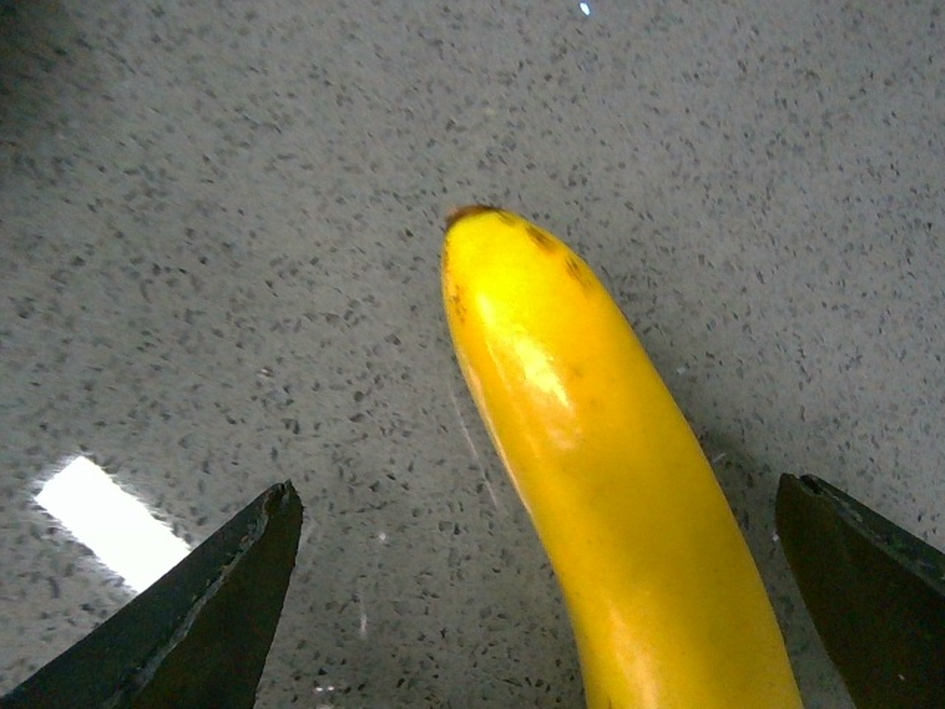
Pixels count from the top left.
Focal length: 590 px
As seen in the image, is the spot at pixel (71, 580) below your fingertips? yes
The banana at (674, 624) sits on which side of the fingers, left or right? right
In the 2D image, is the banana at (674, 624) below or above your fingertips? below
